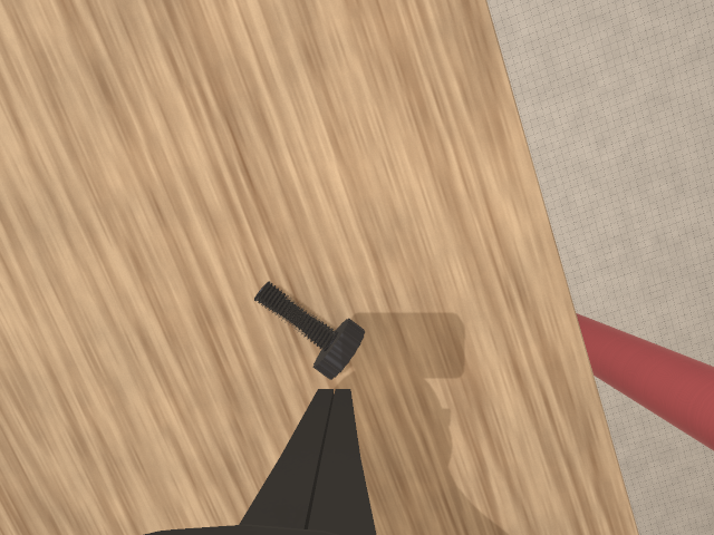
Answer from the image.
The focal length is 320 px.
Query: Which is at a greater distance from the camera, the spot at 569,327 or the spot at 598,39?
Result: The spot at 598,39
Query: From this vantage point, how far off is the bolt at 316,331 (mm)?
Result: 199 millimeters
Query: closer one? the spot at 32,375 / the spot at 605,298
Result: The spot at 32,375
